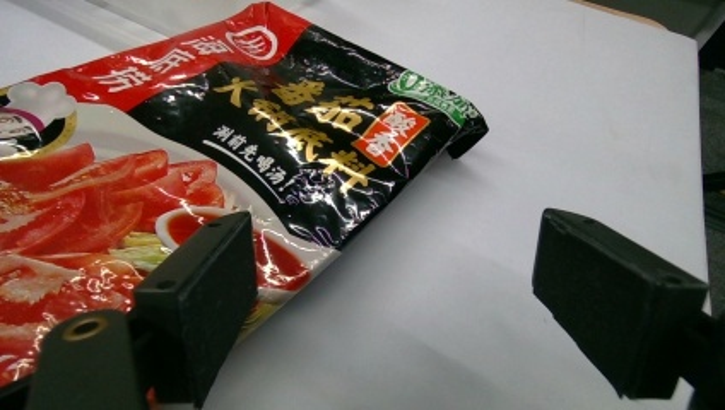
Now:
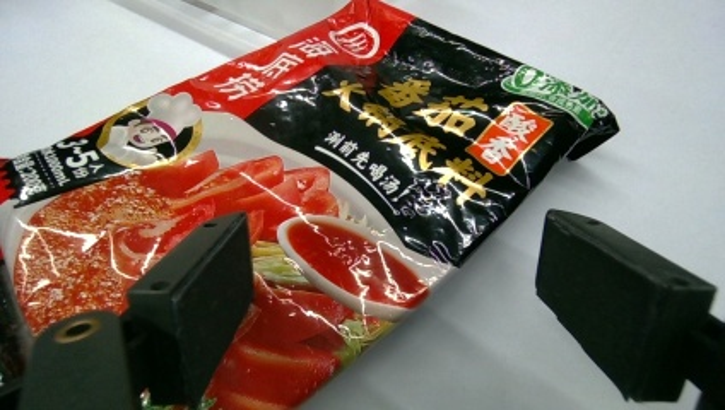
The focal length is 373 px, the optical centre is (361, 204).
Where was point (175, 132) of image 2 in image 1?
[42, 123]
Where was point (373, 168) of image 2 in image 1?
[261, 160]
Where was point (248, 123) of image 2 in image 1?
[131, 116]
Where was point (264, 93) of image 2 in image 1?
[150, 86]
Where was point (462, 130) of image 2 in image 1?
[350, 126]
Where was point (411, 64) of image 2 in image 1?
[306, 66]
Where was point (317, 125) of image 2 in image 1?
[206, 120]
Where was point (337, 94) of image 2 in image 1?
[228, 90]
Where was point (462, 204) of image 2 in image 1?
[345, 192]
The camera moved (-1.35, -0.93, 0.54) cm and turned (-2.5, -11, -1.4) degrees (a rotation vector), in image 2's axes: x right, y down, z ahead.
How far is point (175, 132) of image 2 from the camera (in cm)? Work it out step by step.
In image 1: (42, 123)
Lens distortion: small
With the camera's turn undone = (42, 123) rotated by (2.5, 11, 1.4) degrees = (149, 111)
Shift in x = 149 − 175 = -26 px
Pixels from centre = 149 − 361 = -212 px
Depth = (focal length × move right − pixels from centre × move ahead) ÷ shift = (373 × (-1.35) − (-212) × 0.54) ÷ (-26) = (-503.55 − (-114.48)) ÷ (-26) = -389.07 ÷ (-26) = 15.0 cm
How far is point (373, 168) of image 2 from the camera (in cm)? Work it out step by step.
In image 1: (261, 160)
Lens distortion: small
With the camera's turn undone = (261, 160) rotated by (2.5, 11, 1.4) degrees = (336, 144)
Shift in x = 336 − 373 = -37 px
Pixels from centre = 336 − 361 = -25 px
Depth = (focal length × move right − pixels from centre × move ahead) ÷ shift = (373 × (-1.35) − (-25) × 0.54) ÷ (-37) = (-503.55 − (-13.5)) ÷ (-37) = -490.05 ÷ (-37) = 13.2 cm
